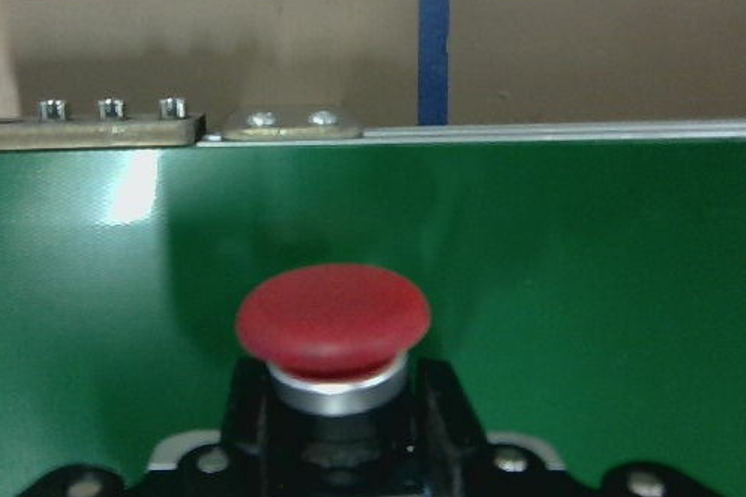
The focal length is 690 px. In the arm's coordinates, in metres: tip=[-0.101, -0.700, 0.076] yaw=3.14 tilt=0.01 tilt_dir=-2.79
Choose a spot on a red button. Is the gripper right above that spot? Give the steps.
Red button: pixel (336, 321)
Going straight down, the gripper lands at: (353, 399)
Gap right in the image ≈ -0.004 m
Gap up in the image ≈ 0.024 m
Image right, in the arm's axes = (cos(yaw), sin(yaw)) = (cos(3.14), sin(3.14)) = (-1.000, 0.002)
Image up, in the arm's axes = (-sin(yaw), cos(yaw)) = (-0.002, -1.000)
Move = gap right · image right + gap up · image up = -0.004 · (-1.000, 0.002) + 0.024 · (-0.002, -1.000) = (0.004, -0.024) m
Target = tip + move = (-0.101, -0.700) + (0.004, -0.024) = (-0.097, -0.724) m
Length of the move = √(0.004² + (-0.024)²) = 0.024 m
Lined up (within 0.02 m)? 0.024 ≥ 0.02, so no
